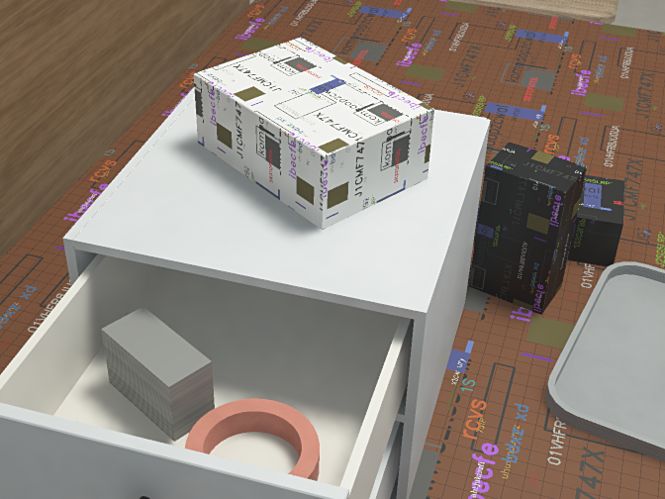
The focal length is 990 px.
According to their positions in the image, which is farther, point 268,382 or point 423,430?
point 423,430

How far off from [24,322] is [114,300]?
0.838ft

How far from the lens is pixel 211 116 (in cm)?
90.7

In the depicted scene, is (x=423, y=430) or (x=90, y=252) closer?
(x=90, y=252)

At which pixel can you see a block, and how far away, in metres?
(158, 371), 0.768 metres

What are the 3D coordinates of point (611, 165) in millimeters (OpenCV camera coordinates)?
(391, -117, 1387)

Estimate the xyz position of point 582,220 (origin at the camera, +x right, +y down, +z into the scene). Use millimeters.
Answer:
(296, -35, 1170)

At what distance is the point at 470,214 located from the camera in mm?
979

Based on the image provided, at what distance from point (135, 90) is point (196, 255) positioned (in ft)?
2.759

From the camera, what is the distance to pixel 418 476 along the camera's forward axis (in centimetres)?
93.2

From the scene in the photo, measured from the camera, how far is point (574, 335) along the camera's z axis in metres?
1.073

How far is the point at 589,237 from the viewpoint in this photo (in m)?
1.181

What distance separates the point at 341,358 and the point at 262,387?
0.255 ft

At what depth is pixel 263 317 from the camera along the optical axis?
3.006ft

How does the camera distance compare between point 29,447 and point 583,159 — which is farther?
point 583,159

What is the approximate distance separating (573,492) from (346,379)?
251mm

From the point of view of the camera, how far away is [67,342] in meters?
0.811

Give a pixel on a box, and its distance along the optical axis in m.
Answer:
(314,130), 0.825 m

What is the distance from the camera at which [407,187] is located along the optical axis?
35.04 inches
